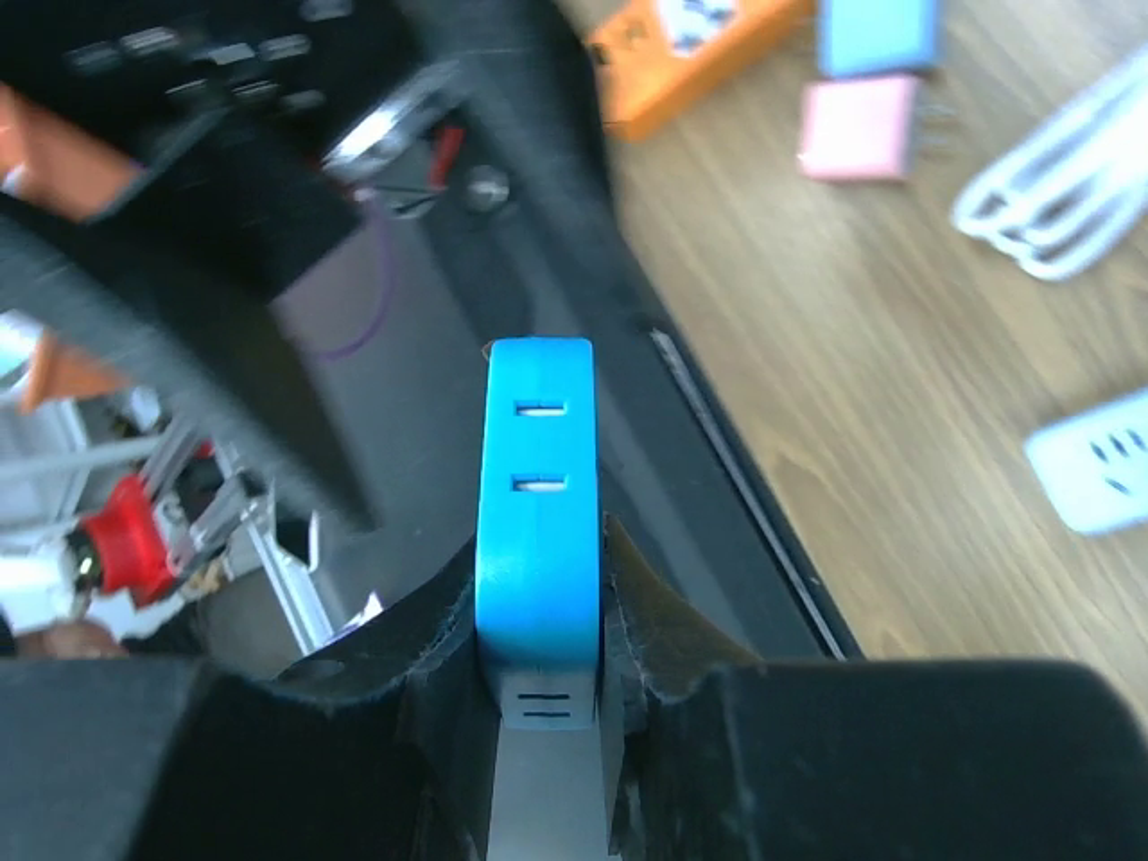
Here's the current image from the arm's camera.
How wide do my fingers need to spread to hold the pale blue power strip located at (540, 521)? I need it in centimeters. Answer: 1.7 cm.
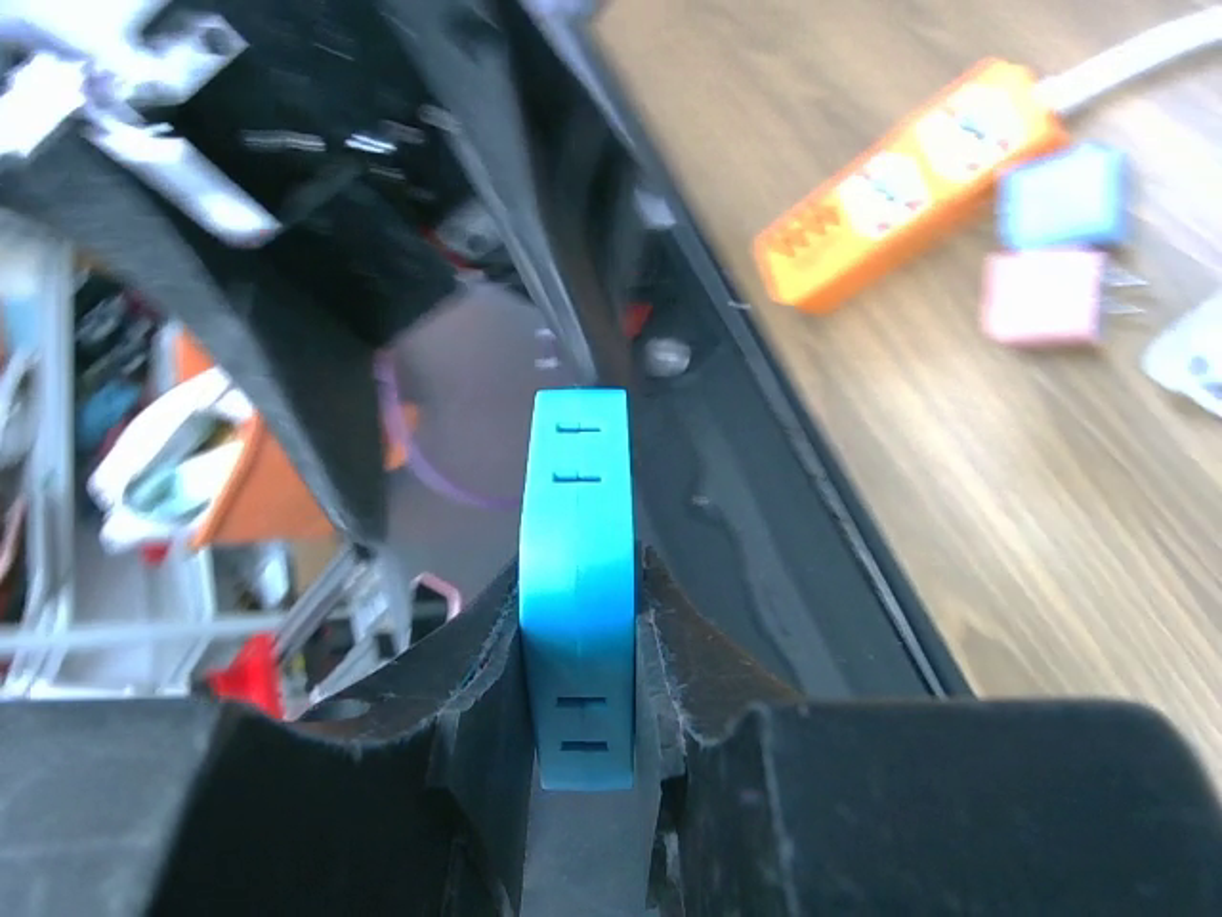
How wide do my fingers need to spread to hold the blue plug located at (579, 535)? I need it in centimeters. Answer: 1.6 cm.
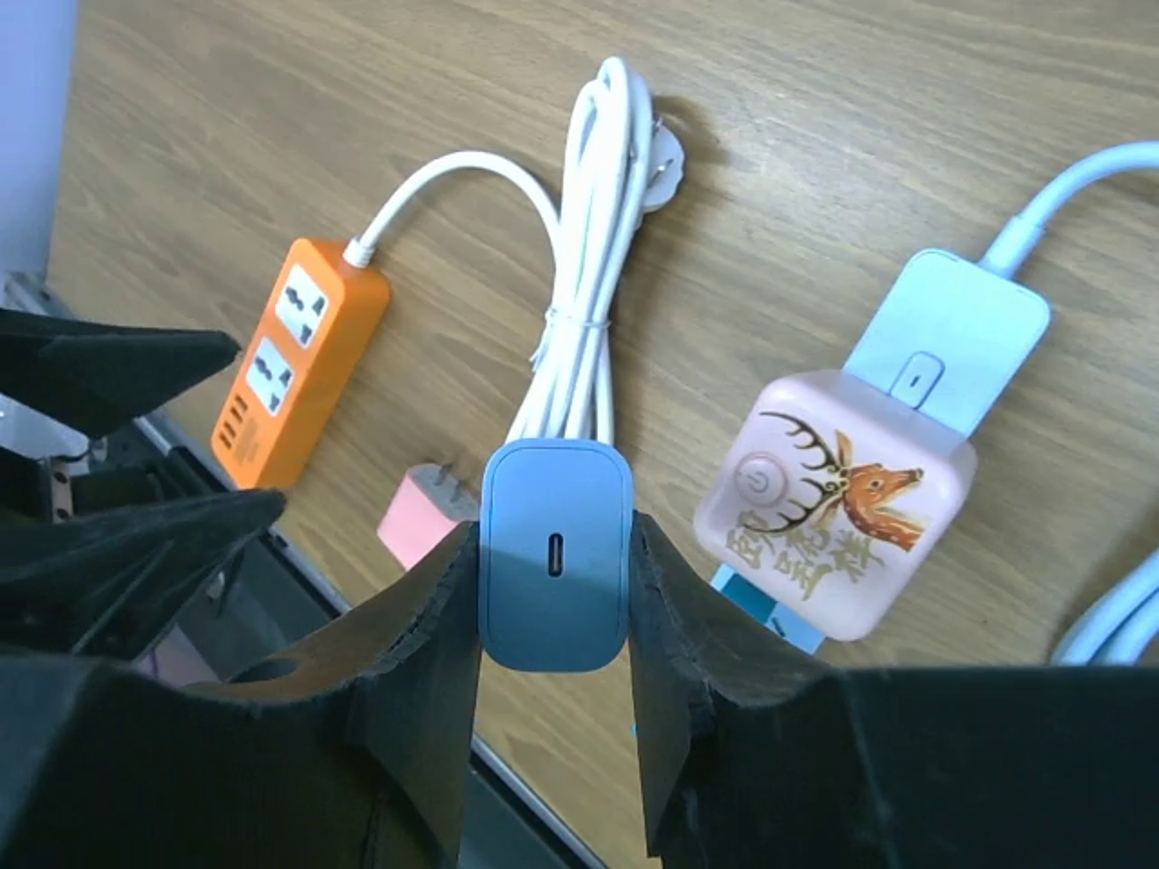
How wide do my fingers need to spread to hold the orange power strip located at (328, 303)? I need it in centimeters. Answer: 5.7 cm.
